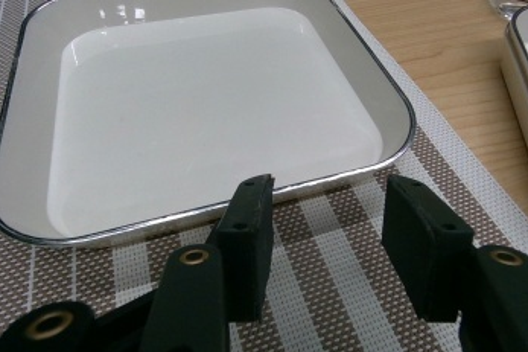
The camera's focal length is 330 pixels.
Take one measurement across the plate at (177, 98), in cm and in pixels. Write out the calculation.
True size ≈ 15.4 cm
Opposite edges: (0, 123), (413, 123)
Apparent size = 413 − 0 = 413 px
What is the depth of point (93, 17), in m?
0.18
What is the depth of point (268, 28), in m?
0.20
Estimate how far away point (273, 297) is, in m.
0.11
